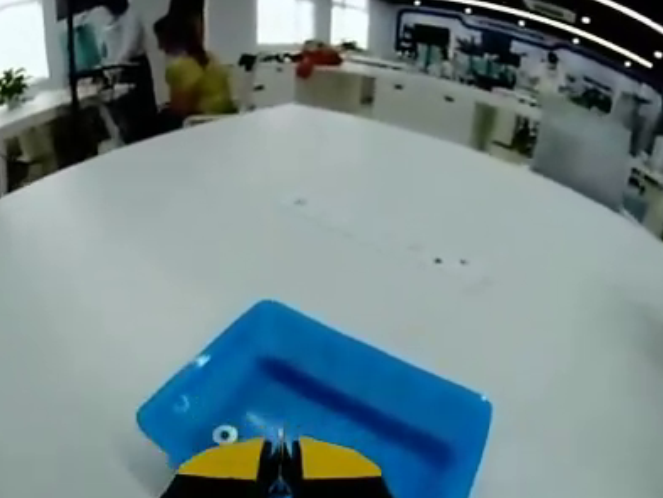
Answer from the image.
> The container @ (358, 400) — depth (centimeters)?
22.6 cm
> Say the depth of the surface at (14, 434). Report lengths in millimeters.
151 mm
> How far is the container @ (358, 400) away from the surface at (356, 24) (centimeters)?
688.0 cm
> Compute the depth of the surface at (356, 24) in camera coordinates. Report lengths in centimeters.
563.0 cm
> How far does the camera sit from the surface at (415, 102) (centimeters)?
238.5 cm
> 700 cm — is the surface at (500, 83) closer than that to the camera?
Yes
